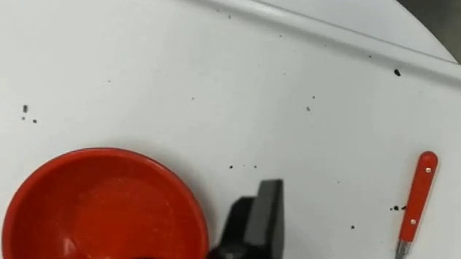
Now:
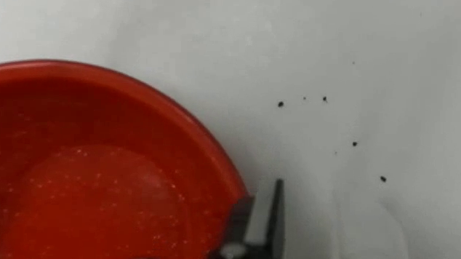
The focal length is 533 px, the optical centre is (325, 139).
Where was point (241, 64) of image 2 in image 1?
[211, 143]
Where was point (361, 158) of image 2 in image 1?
hidden
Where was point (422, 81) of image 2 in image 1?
[309, 163]
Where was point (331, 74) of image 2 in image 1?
[260, 154]
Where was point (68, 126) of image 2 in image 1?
[116, 168]
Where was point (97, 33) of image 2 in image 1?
[135, 118]
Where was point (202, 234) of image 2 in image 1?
[181, 231]
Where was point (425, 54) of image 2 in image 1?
[312, 149]
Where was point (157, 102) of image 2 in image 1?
[165, 175]
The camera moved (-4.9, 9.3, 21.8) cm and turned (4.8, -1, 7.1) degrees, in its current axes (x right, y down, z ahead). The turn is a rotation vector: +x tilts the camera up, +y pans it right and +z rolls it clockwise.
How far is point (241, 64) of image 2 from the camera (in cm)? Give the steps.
Same point in image 1: (211, 143)
Lens distortion: small
With the camera's turn undone = (211, 143) rotated by (-4.8, 1, -7.1) degrees = (224, 201)
Parallax in y = 201 - 64 = 137 px
Pixels from centre = 201 - 139 = 62 px
Depth = (focal length * move down - pixels from centre * move ahead) / parallax = (533 * 9.3 - 62 * 21.8) / 137 = (4956.9 - 1351.6) / 137 = 3605.3 / 137 = 26.3 cm
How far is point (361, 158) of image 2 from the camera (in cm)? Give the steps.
Same point in image 1: hidden, so can't triangulate
Depth: about 26.7 cm
